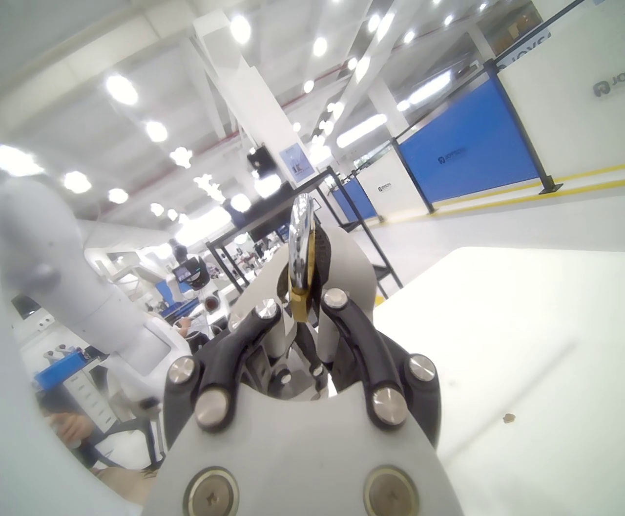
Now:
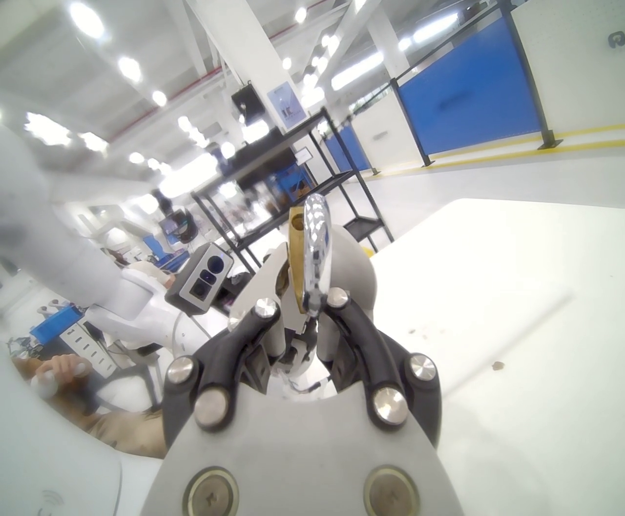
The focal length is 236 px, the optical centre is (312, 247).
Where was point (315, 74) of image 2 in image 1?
[322, 135]
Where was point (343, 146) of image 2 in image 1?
[348, 199]
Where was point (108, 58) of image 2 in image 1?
[137, 121]
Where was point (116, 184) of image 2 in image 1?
[136, 233]
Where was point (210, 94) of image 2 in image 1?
[228, 154]
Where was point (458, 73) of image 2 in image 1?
[452, 130]
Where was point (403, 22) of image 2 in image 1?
[400, 88]
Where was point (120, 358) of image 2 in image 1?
[121, 411]
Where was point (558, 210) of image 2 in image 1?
[557, 256]
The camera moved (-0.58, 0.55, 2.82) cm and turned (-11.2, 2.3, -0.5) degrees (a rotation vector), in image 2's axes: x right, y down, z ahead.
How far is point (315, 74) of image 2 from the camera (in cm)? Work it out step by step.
Match in image 1: (322, 135)
Lens distortion: small
With the camera's turn undone = (322, 135) rotated by (11.2, -2.3, 0.5) degrees = (314, 72)
Parallax in y = 72 - 74 = -2 px, too small to triangulate
Estimated depth ~ 603.0 cm
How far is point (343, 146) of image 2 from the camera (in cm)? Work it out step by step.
Match in image 1: (348, 199)
Lens distortion: small
With the camera's turn undone = (348, 199) rotated by (11.2, -2.3, 0.5) degrees = (341, 149)
Parallax in y = 149 - 146 = 3 px, too small to triangulate
Estimated depth ~ 125.3 cm
